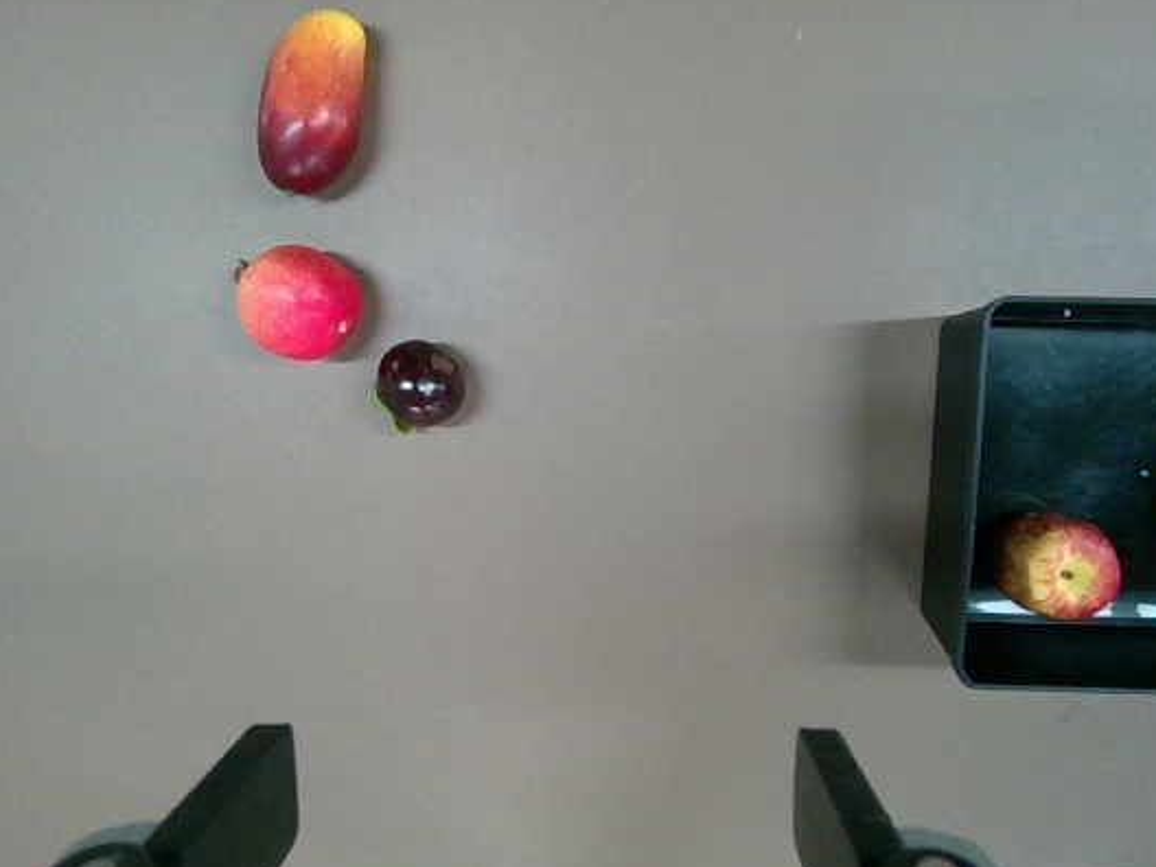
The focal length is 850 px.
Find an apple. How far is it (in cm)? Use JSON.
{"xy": [1056, 561], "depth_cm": 54.6}
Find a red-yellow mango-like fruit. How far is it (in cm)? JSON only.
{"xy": [311, 90], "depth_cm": 54.5}
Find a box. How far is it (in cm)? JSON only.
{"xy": [1065, 397], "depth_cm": 59.5}
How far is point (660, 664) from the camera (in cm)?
63.9
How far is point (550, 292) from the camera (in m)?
0.606
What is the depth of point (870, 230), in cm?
58.8
